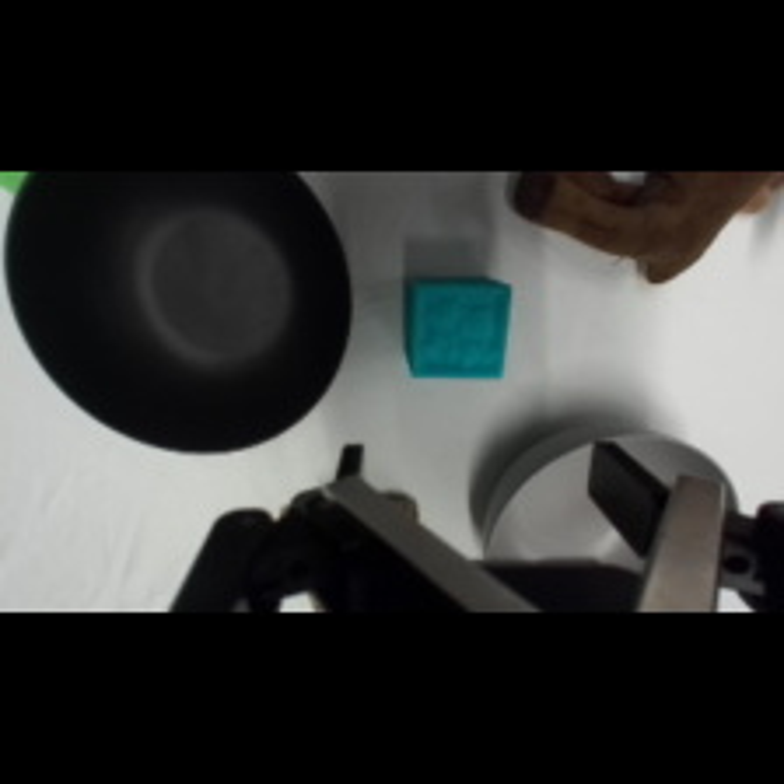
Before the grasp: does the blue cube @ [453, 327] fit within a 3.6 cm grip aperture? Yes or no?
No
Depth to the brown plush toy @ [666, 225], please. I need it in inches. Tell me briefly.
Relative to the camera, the brown plush toy @ [666, 225] sits at a depth of 9.6 in.
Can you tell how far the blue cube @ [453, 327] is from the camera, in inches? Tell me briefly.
The blue cube @ [453, 327] appears at a camera distance of 9.8 in.
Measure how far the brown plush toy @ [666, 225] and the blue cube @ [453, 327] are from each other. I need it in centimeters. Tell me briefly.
The distance of the brown plush toy @ [666, 225] from the blue cube @ [453, 327] is about 13.5 cm.
